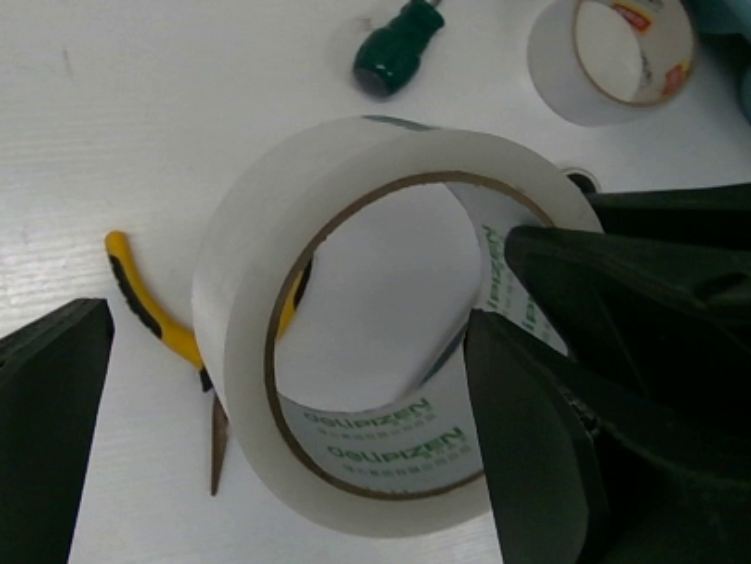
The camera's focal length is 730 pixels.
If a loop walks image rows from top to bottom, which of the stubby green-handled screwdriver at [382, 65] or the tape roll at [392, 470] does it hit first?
The stubby green-handled screwdriver.
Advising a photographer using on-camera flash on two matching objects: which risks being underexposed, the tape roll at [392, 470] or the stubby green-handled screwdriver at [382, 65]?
The stubby green-handled screwdriver.
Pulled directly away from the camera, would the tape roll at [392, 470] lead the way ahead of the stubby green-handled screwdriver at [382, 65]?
No.
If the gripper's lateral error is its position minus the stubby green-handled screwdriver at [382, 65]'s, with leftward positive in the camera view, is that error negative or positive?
Positive.
